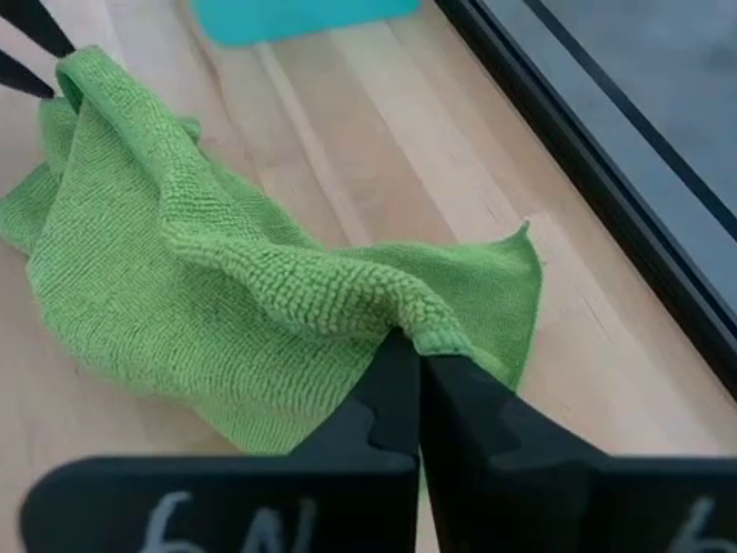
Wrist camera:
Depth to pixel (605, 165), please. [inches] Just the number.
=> 12.2
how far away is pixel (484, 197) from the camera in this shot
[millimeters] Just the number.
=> 311
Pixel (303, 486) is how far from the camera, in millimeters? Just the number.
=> 36
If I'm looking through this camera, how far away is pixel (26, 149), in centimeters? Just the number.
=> 28.3
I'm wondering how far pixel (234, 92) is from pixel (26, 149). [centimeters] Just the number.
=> 12.3
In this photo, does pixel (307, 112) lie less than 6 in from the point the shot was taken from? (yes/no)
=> no
